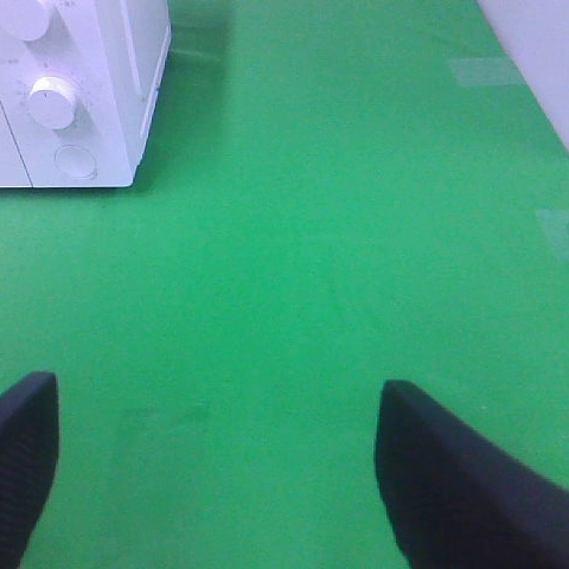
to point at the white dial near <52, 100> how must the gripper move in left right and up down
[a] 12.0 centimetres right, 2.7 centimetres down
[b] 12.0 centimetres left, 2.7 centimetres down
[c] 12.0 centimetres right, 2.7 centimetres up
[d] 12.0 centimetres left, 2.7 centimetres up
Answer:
d
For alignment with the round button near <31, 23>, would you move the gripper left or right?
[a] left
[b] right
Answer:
a
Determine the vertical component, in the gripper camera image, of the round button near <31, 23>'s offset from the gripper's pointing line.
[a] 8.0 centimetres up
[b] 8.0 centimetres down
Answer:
a
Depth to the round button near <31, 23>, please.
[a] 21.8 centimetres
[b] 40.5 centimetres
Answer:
b
